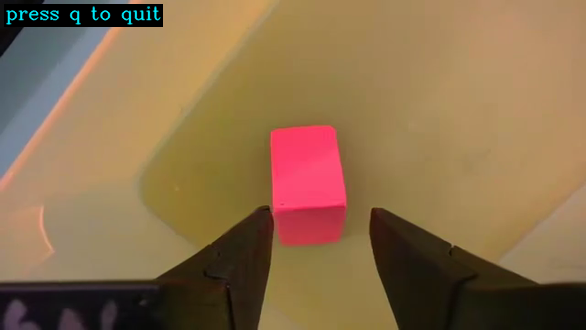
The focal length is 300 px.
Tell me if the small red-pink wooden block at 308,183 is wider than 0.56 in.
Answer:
yes
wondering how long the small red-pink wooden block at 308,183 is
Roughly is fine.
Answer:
2 in
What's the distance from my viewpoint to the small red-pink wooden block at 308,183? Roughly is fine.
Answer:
5 in
